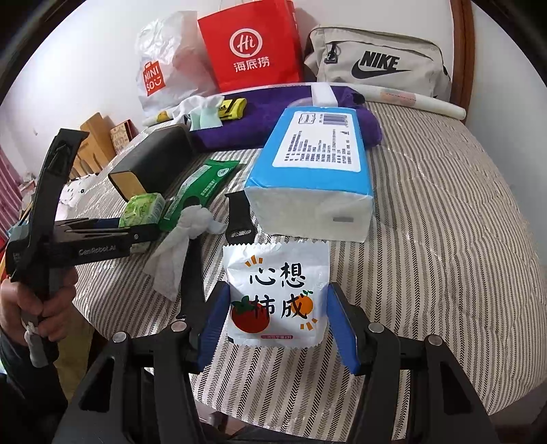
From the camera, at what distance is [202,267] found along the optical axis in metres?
0.18

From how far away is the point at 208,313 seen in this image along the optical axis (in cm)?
8.4

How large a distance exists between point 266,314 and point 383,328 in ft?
0.21

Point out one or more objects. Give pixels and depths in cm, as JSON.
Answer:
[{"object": "striped bed", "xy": [444, 238], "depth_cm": 15.3}, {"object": "blue tissue pack", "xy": [314, 170], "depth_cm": 13.9}]

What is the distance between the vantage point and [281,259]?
116 millimetres

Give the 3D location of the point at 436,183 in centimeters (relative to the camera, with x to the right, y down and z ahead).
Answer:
(19.1, -5.8, 19.7)

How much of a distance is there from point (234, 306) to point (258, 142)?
0.772 feet

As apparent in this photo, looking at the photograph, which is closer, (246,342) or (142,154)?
(246,342)

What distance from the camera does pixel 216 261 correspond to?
0.18 meters

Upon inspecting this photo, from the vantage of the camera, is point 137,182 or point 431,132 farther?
point 431,132

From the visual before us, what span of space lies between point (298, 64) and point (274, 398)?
60.4 cm

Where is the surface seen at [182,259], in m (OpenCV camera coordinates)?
(-0.084, 0.024, 0.173)

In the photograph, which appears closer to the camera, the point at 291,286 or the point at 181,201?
the point at 291,286

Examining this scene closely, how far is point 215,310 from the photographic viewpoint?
9.0 centimetres

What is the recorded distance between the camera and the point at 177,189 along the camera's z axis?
0.858 feet

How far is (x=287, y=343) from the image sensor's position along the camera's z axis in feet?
0.36

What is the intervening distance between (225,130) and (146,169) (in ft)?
0.41

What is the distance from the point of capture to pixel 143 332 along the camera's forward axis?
145 millimetres
